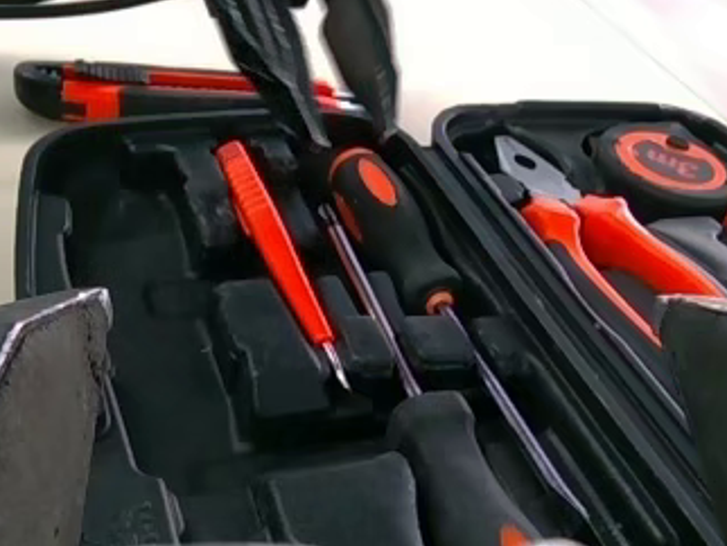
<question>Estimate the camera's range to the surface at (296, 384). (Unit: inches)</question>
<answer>The depth is 9.2 inches.</answer>
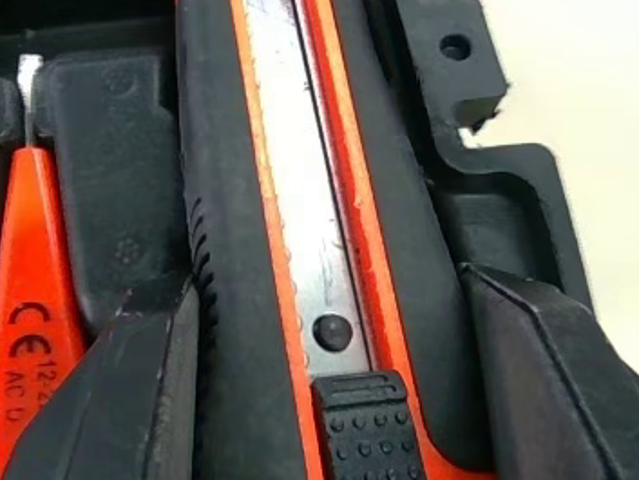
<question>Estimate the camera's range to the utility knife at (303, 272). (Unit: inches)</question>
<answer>The depth is 4.2 inches.</answer>
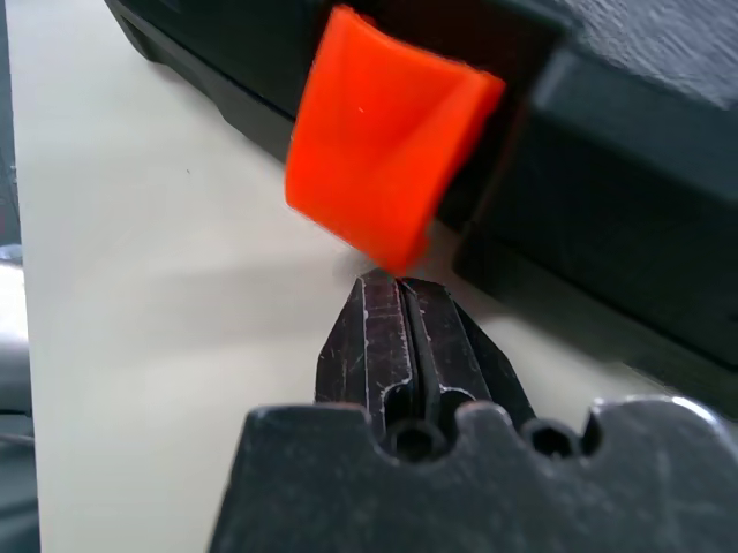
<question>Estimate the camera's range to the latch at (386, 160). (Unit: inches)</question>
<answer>The depth is 3.0 inches.</answer>
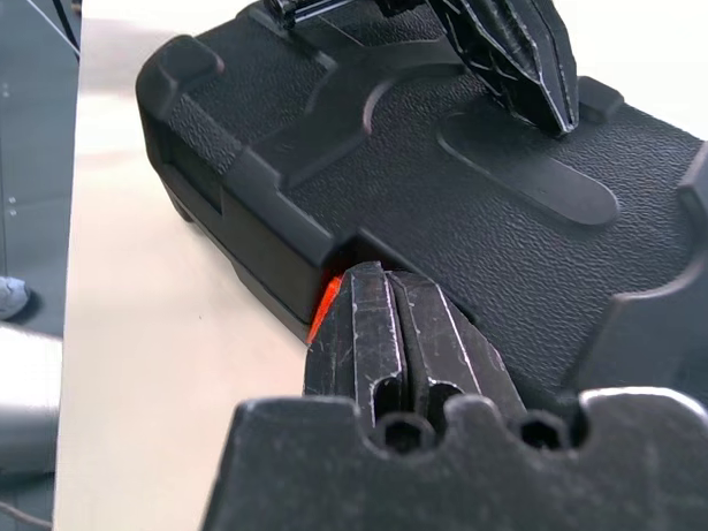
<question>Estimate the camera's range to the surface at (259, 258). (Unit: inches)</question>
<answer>The depth is 5.7 inches.</answer>
